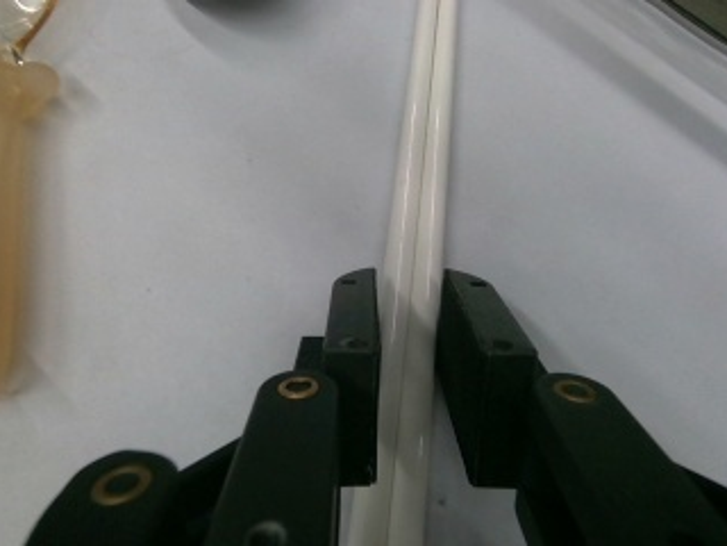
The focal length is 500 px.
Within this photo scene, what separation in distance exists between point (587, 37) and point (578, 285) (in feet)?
0.237

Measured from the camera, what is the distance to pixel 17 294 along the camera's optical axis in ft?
0.351

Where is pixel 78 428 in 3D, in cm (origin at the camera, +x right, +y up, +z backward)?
(-6.0, -3.3, -10.2)

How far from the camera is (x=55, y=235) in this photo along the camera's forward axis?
0.373 feet

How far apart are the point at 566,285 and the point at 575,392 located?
53 millimetres

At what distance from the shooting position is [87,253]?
4.44 inches

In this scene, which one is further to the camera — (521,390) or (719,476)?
(719,476)

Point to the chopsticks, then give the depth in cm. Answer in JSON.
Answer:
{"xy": [421, 137], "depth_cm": 12.4}

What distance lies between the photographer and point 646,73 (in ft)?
0.441

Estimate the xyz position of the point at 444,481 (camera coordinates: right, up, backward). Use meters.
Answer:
(0.014, -0.036, -0.085)

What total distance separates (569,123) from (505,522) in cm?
9.7

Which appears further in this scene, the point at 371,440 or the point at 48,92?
the point at 48,92

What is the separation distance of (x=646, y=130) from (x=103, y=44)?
0.474ft

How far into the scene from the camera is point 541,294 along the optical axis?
114 millimetres

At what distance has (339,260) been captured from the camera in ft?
0.375

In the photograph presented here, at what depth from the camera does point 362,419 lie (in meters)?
0.072

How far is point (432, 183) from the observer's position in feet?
0.394

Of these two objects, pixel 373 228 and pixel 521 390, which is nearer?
pixel 521 390
